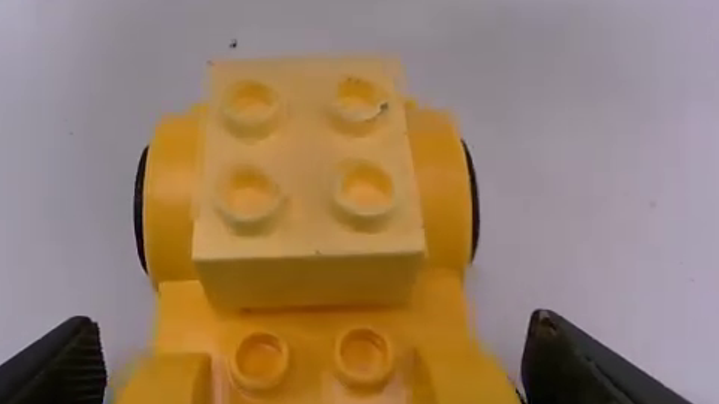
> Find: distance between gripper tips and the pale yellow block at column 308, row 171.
3.0 cm
